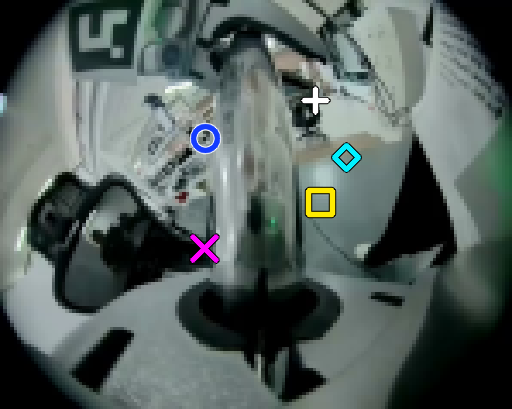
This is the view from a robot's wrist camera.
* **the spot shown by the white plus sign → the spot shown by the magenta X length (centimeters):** 227.1
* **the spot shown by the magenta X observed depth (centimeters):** 62.7
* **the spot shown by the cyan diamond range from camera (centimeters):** 117.1
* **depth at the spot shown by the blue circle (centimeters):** 172.4
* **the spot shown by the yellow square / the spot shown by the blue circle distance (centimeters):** 188.6
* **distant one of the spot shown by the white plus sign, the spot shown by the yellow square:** spot shown by the white plus sign
